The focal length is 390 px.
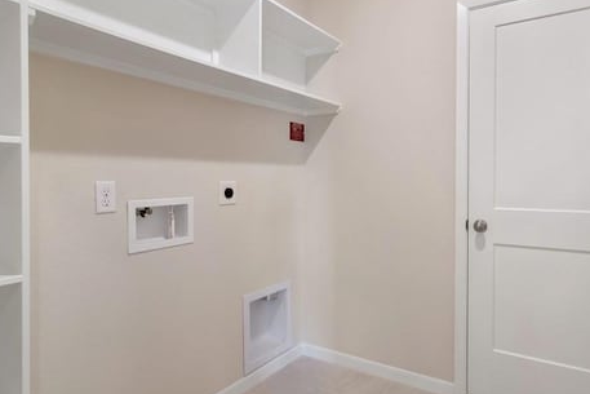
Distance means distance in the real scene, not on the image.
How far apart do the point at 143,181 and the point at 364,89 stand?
53.9 inches

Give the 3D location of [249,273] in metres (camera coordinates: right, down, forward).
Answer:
(-0.25, 0.44, 2.27)

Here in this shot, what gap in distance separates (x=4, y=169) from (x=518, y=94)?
2055mm

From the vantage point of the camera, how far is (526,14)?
5.90 ft

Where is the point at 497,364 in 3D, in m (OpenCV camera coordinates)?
(1.06, 0.87, 1.94)

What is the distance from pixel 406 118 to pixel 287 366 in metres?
1.72

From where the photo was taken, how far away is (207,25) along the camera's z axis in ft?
6.31

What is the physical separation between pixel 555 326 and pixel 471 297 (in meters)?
0.40

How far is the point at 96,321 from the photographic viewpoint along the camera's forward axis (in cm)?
159

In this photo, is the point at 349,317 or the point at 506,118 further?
the point at 349,317

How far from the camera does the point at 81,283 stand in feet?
5.09

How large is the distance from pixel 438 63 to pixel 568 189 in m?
0.92

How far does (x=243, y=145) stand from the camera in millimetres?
2202

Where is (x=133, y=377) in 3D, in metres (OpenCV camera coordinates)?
(-0.67, 0.77, 1.72)

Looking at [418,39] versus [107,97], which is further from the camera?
[418,39]

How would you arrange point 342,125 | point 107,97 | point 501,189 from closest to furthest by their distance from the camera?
point 107,97 < point 501,189 < point 342,125

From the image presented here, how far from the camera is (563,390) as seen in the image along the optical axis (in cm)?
176

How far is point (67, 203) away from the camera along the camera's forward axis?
1509 mm

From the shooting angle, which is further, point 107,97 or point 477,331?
point 477,331

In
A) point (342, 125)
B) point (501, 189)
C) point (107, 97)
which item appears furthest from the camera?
point (342, 125)

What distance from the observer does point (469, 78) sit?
6.45 feet

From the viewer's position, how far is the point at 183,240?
6.21 ft

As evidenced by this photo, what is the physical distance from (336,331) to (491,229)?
1.19 m
